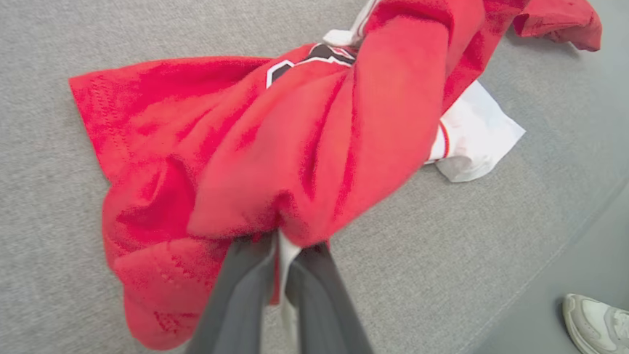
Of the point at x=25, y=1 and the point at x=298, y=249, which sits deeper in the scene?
the point at x=25, y=1
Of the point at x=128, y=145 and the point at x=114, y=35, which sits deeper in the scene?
the point at x=114, y=35
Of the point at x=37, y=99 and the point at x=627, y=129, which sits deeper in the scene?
the point at x=627, y=129
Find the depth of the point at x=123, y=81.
7.1 in
